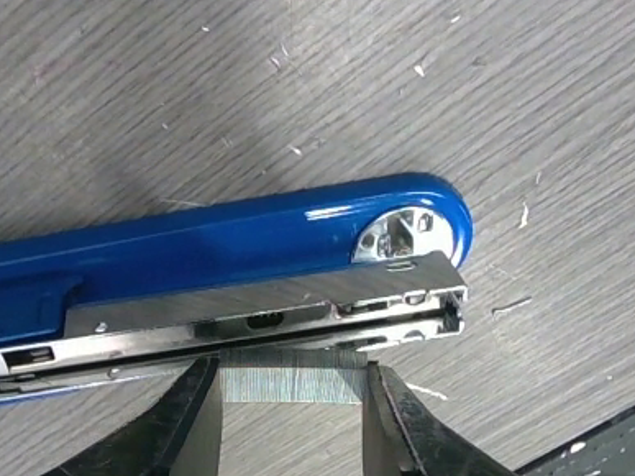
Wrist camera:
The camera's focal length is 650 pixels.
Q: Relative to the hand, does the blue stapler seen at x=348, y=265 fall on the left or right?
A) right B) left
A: A
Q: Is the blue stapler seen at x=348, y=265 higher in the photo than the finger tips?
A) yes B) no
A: A
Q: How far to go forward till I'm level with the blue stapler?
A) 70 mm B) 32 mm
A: B
